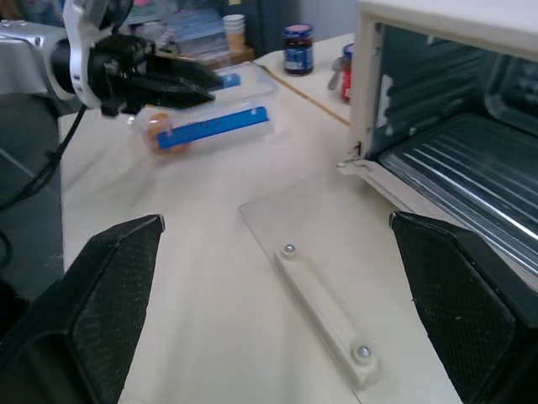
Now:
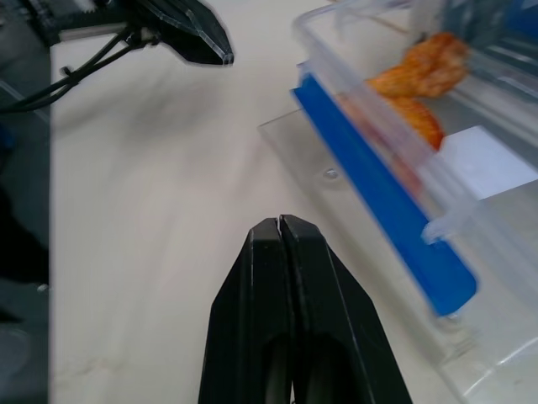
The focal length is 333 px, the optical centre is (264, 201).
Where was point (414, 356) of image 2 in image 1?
[342, 390]
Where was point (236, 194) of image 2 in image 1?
[220, 267]
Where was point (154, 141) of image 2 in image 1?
hidden
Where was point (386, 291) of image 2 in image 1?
[325, 343]
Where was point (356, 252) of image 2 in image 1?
[307, 315]
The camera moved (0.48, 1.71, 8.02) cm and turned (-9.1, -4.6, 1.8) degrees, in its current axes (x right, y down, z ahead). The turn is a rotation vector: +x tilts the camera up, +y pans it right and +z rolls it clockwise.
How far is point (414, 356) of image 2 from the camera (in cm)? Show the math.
In image 1: (342, 390)
Lens distortion: small
Without the rotation = (342, 390) rotated by (9.1, 4.6, -1.8) degrees = (369, 326)
Parallax in x = 369 - 414 = -45 px
Pixels from centre = 369 - 264 = 105 px
Depth = (focal length · move right - pixels from centre · move ahead) / parallax = (333 · 0.48 - 105 · 8.02) / (-45) = (159.84 - 842.1) / (-45) = -682.26 / (-45) = 15.2 cm
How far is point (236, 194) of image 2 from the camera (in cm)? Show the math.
In image 1: (220, 267)
Lens distortion: small
Without the rotation = (220, 267) rotated by (9.1, 4.6, -1.8) degrees = (249, 214)
Parallax in y = 214 - 194 = 20 px
Pixels from centre = 214 - 201 = 13 px
Depth = (focal length · move down - pixels from centre · move ahead) / parallax = (333 · 1.71 - 13 · 8.02) / 20 = (569.43 - 104.26) / 20 = 465.17 / 20 = 23.3 cm
